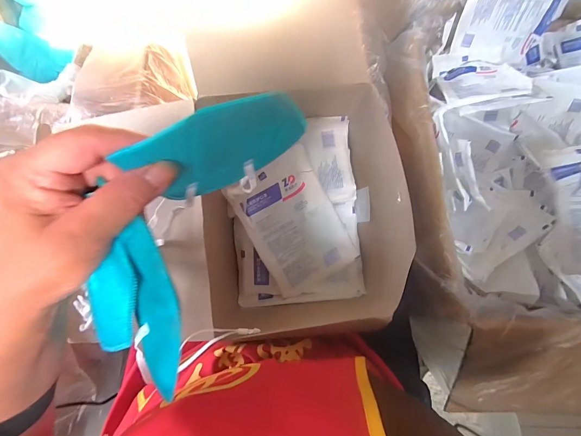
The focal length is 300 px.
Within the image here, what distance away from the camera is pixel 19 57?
0.856 m

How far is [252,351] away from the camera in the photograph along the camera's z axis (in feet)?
1.114

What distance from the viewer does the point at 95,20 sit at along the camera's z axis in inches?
41.27

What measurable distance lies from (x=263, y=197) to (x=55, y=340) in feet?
0.917

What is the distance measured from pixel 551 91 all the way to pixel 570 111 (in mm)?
68

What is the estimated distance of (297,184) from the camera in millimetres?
432

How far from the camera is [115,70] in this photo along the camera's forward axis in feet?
1.707

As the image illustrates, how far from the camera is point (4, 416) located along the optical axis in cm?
19.0

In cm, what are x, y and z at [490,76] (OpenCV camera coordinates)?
(37.9, -26.8, 57.9)

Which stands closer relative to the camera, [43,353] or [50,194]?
[50,194]

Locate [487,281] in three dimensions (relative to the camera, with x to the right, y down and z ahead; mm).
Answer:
(327, 106, 506)

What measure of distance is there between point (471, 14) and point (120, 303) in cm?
73.6

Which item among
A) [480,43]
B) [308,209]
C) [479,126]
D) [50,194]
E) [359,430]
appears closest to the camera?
[50,194]

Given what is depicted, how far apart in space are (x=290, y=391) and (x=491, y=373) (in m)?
0.413

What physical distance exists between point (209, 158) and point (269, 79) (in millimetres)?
153

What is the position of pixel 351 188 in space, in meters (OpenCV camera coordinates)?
(0.091, -0.044, 0.458)

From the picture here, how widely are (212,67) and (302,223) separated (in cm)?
23.1

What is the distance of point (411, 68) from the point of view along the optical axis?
1.900ft

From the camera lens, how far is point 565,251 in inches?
17.30

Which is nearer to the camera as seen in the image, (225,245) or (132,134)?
(132,134)

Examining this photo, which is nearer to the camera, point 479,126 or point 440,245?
point 440,245

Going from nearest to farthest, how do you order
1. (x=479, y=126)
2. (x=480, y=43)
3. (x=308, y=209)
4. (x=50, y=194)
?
(x=50, y=194) → (x=308, y=209) → (x=479, y=126) → (x=480, y=43)

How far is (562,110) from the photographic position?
0.565 metres
